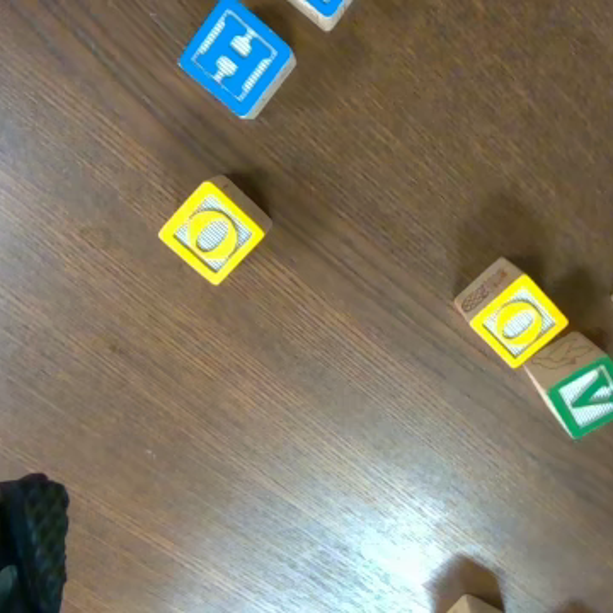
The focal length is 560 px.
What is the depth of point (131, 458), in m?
0.279
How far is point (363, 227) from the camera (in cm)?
24.3
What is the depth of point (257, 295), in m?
0.252
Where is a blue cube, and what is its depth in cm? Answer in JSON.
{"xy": [237, 60], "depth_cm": 19.4}
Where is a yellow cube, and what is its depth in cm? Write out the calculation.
Position in the image: (520, 320)
Opposite edges: (478, 277), (541, 347)
Apparent size = sqrt((541 - 478)^2 + (347 - 277)^2) = 94 px
True size: about 4.0 cm
Distance = focal length * true size / apparent size = 560 * 4.0 / 94 = 23.8 cm
